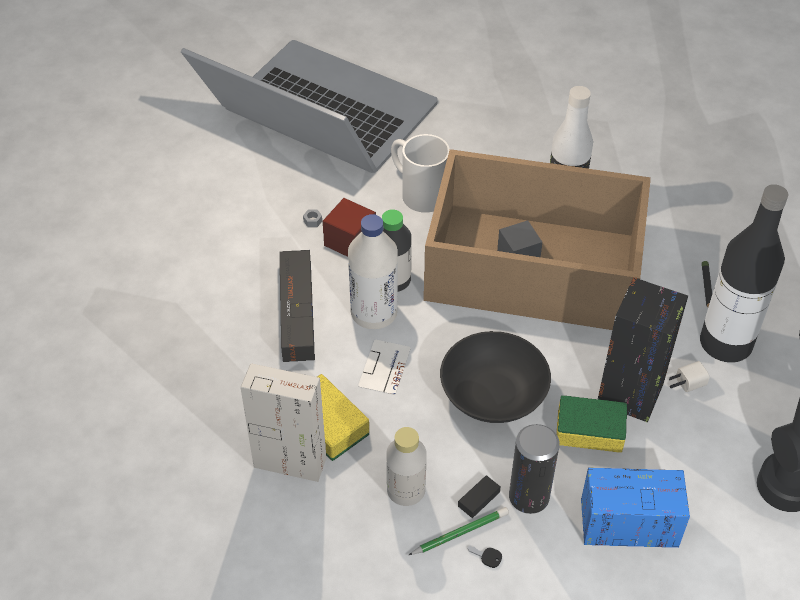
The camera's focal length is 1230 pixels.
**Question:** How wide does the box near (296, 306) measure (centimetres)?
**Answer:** It measures about 5 centimetres.

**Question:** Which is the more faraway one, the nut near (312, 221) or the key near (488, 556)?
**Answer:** The nut is deeper.

